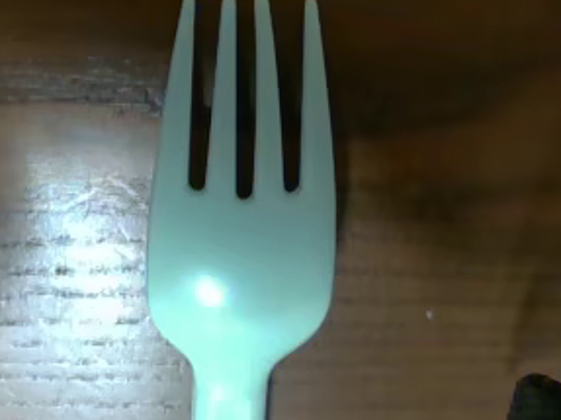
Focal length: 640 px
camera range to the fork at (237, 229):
86 millimetres.
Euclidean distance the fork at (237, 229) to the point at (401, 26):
34 millimetres.
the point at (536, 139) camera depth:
94 millimetres.
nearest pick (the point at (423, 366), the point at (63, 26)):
The point at (63, 26).
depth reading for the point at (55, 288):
100 millimetres.
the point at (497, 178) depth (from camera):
97 millimetres.
